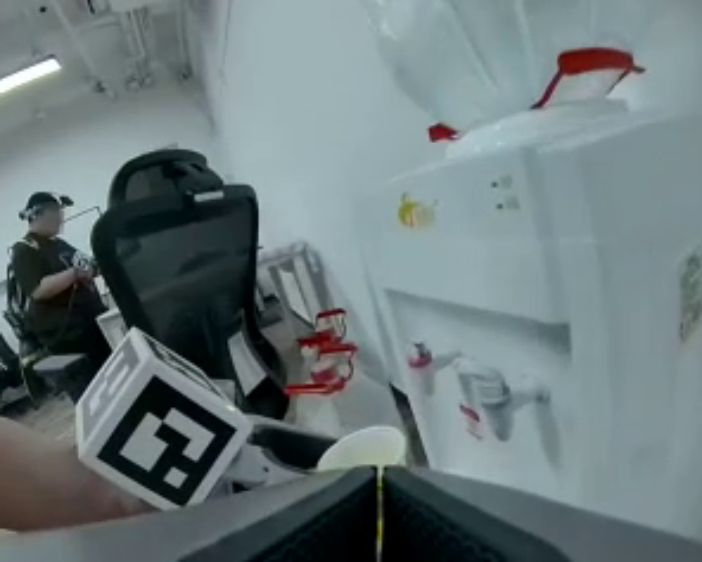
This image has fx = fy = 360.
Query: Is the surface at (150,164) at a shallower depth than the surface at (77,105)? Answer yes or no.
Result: Yes
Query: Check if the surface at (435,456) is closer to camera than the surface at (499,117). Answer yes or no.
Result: No
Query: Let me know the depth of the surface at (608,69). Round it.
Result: Approx. 8 inches
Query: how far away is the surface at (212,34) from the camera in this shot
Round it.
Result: Approx. 87 inches
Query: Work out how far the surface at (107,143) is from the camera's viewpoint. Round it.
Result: Approx. 128 inches
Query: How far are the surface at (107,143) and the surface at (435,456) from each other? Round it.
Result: Approx. 165 inches
